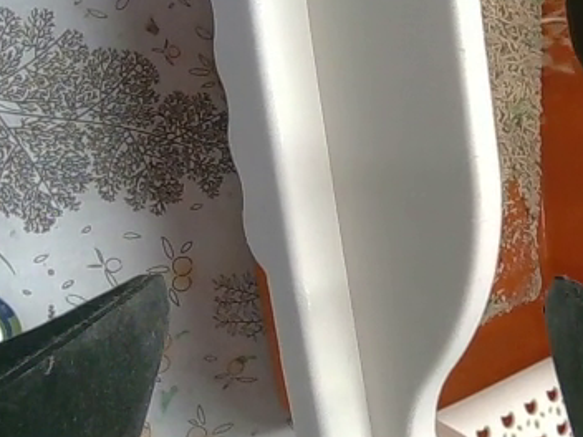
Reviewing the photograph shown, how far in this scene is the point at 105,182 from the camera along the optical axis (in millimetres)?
292

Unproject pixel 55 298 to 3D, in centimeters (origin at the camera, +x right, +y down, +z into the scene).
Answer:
(-9.8, 3.4, 28.4)

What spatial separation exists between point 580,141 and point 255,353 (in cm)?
24.5

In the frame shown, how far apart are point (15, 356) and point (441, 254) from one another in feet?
0.404

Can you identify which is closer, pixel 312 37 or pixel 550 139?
pixel 312 37

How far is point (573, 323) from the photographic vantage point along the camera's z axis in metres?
0.127

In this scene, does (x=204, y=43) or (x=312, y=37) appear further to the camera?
(x=204, y=43)

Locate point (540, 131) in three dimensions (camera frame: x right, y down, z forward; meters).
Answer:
(0.167, -0.058, 0.419)

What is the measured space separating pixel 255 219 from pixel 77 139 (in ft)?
0.353

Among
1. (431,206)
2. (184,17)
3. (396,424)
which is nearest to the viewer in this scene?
(431,206)

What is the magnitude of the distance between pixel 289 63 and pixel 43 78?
0.408ft

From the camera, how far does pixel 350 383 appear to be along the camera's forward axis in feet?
0.728

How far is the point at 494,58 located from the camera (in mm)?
390

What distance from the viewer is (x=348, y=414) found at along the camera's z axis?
8.75 inches

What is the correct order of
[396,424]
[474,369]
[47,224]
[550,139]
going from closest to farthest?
[396,424] < [47,224] < [474,369] < [550,139]

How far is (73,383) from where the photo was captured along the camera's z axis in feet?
0.351

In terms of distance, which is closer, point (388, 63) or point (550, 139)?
point (388, 63)

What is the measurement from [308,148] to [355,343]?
0.069 metres

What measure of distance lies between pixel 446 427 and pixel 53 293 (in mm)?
171

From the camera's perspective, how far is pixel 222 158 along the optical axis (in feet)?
1.043

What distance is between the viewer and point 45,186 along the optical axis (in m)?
0.280

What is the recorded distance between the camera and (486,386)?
0.970 ft

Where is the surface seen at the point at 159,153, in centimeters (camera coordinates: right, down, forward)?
(-5.9, -3.0, 30.3)
